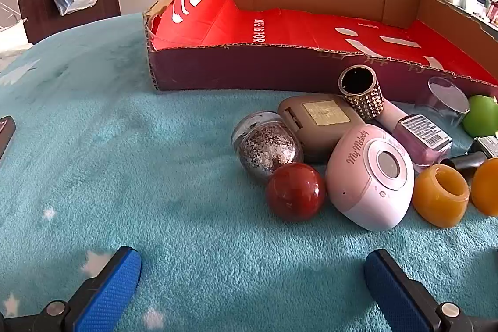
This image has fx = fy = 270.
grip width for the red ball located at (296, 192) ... 2.6 cm
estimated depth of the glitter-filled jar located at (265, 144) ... 12.6 cm
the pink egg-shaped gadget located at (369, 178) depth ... 10.8 cm
